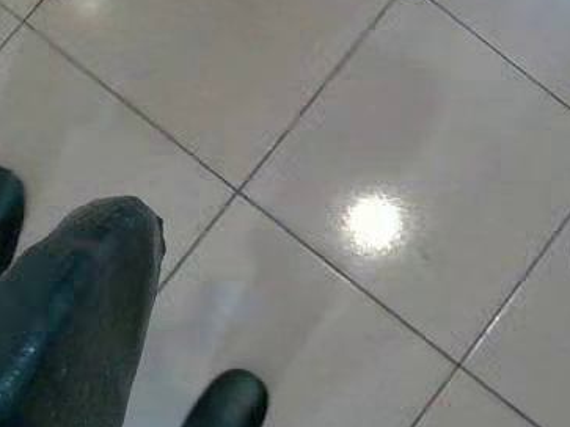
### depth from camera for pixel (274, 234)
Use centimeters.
I'd estimate 67.4cm.

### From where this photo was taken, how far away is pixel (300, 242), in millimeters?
Roughly 673mm.

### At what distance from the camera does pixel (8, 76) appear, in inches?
26.7in from the camera.

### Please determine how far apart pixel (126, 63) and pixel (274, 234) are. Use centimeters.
24.1cm or so.

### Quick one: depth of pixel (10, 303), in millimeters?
Roughly 66mm from the viewpoint.

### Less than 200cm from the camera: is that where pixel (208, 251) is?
Yes.

